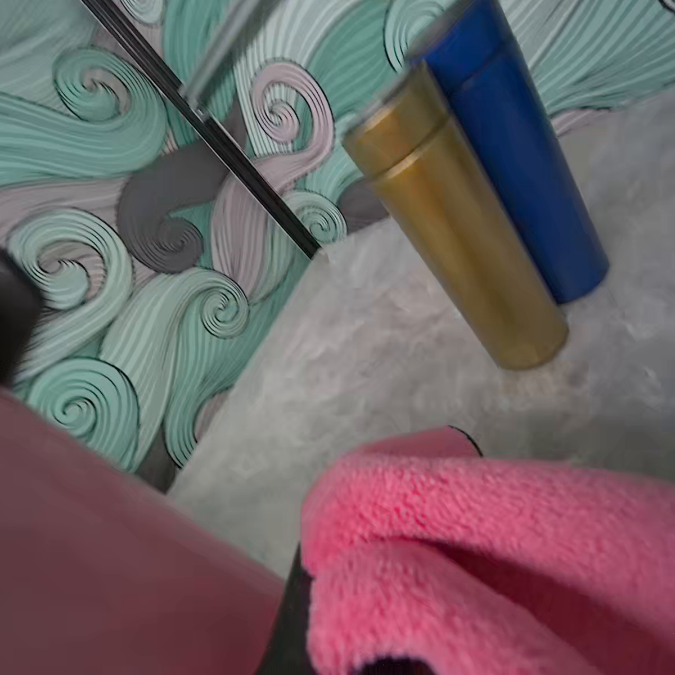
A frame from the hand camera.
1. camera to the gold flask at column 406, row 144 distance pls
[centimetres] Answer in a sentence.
The distance between the lens and the gold flask at column 406, row 144 is 22.2 cm.
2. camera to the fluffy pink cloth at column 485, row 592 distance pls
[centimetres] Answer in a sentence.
The distance between the lens and the fluffy pink cloth at column 485, row 592 is 6.0 cm.
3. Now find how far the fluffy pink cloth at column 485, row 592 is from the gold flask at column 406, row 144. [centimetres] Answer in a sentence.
Measured point to point, the gold flask at column 406, row 144 and the fluffy pink cloth at column 485, row 592 are 21.6 cm apart.
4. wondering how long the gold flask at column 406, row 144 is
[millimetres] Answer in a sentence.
Measured end to end, the gold flask at column 406, row 144 is approximately 223 mm.
